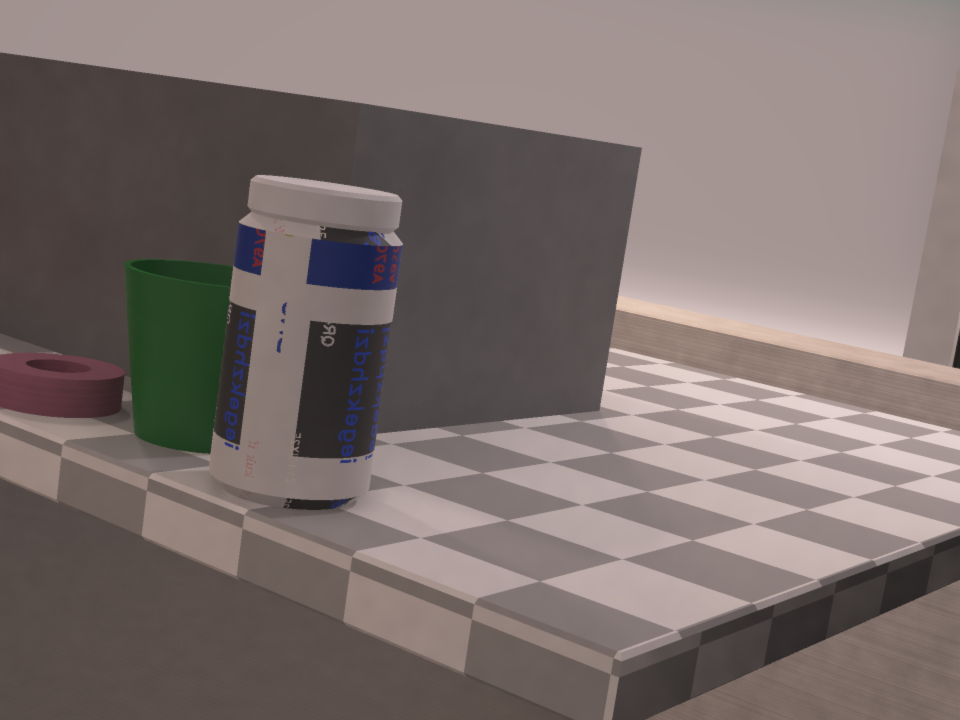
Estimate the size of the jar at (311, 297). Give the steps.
Physical size: about 13.4 cm
Endpoints: (283, 507), (327, 182)
Size in pixels = sqrt((327 - 283)^2 + (507 - 182)^2) = 328 px
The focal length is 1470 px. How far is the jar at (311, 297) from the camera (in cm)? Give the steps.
Depth = focal length * physical size / size in pixels = 1470 * 13.4 / 328 = 60.1 cm
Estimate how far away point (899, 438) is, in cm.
101.6
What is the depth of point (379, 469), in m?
0.702
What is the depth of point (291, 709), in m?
2.359
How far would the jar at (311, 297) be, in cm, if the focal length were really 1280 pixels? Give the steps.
Depth = focal length * physical size / size in pixels = 1280 * 13.4 / 328 = 52.3 cm
